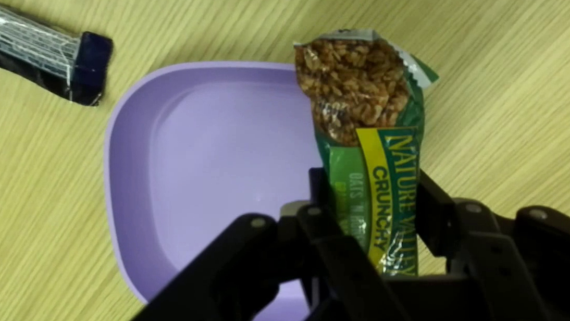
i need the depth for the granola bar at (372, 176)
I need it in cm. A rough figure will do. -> About 14 cm
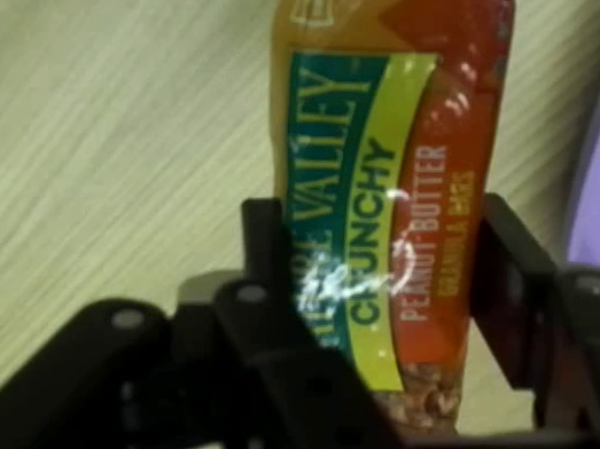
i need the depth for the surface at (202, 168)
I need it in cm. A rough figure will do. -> About 30 cm
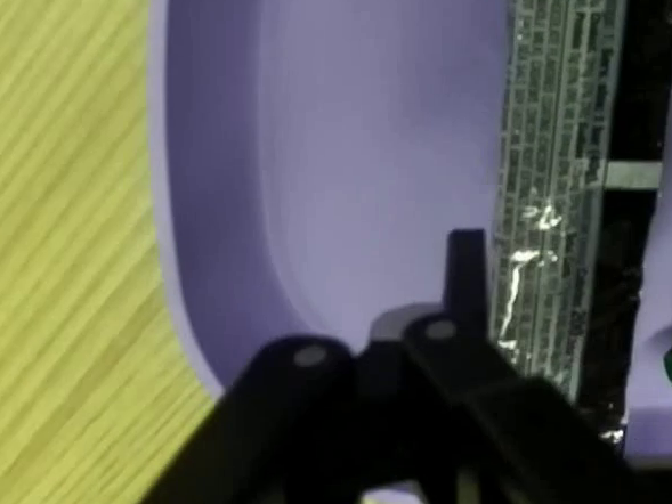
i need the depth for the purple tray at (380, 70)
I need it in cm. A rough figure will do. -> About 20 cm
